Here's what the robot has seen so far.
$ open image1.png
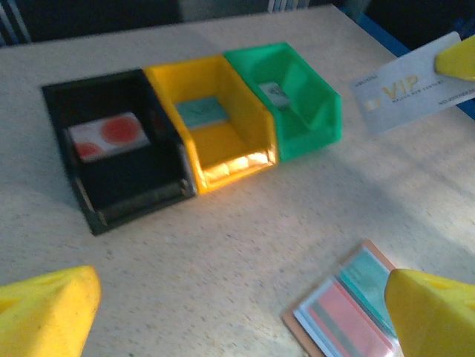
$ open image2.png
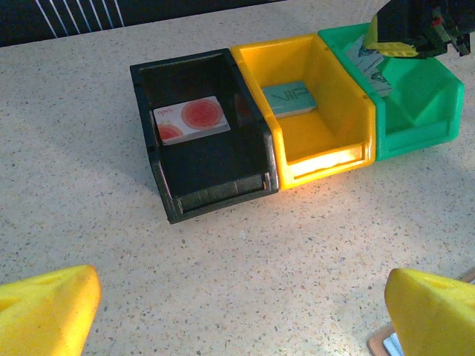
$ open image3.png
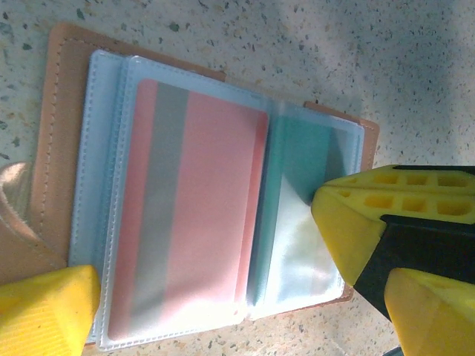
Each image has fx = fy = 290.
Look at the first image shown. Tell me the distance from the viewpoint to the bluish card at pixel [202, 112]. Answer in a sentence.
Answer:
The photo places the bluish card at pixel [202, 112] at a depth of 446 mm.
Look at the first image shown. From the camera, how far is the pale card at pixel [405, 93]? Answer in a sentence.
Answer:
Looking through the camera, the pale card at pixel [405, 93] is about 246 mm away.
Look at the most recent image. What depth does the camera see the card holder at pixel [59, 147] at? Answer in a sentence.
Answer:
The card holder at pixel [59, 147] has a depth from the camera of 91 mm.
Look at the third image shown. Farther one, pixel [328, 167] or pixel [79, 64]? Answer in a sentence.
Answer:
Given pixel [328, 167] and pixel [79, 64], the farther one from the lens is pixel [328, 167].
